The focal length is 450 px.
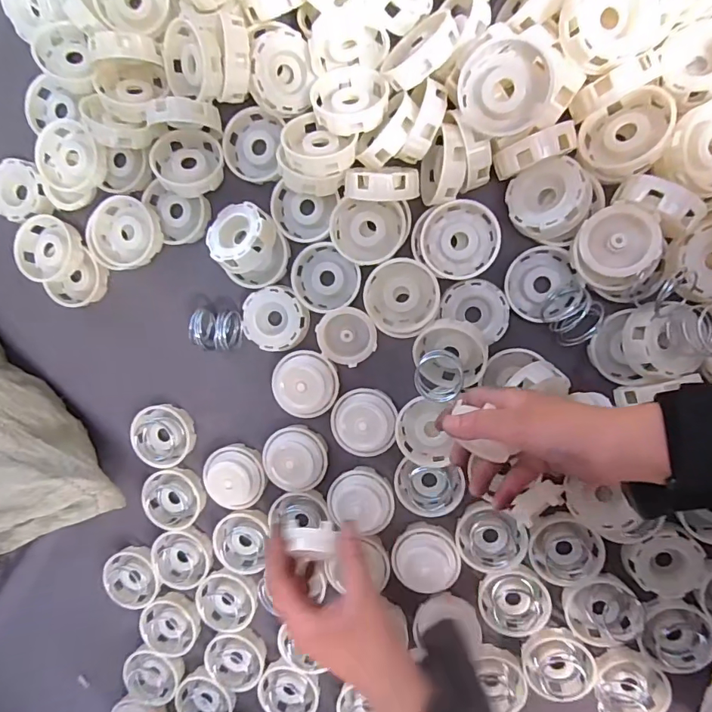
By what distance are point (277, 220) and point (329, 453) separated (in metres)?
0.225

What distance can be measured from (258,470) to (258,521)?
0.060 m

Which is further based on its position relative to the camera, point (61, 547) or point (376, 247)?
point (61, 547)

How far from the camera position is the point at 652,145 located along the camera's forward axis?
12.96 inches

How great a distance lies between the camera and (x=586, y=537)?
1.331ft

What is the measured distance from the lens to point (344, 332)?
1.343ft

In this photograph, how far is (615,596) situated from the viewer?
404 mm

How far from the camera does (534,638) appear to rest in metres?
0.431

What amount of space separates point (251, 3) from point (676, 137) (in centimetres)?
33.5

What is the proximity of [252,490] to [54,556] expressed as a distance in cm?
26.8

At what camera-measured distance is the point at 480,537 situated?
1.369 ft

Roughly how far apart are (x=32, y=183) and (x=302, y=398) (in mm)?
341

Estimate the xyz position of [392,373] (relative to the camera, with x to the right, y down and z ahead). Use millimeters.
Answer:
(35, 16, 431)

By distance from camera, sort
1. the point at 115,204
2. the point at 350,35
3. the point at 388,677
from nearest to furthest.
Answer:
the point at 388,677
the point at 350,35
the point at 115,204

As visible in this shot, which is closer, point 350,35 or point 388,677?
point 388,677

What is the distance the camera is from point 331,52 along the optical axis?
362 millimetres

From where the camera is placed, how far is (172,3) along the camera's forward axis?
0.400 meters

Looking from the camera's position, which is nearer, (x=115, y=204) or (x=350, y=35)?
(x=350, y=35)

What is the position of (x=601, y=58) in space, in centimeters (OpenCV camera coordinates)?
(16.6, -20.2, 30.8)

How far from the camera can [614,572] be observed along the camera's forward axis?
0.409 metres

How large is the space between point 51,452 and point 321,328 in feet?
0.868

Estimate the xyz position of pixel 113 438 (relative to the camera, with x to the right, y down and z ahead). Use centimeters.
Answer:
(-25.7, 8.8, 48.2)

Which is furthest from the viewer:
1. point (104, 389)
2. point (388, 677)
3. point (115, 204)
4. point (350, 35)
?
point (104, 389)
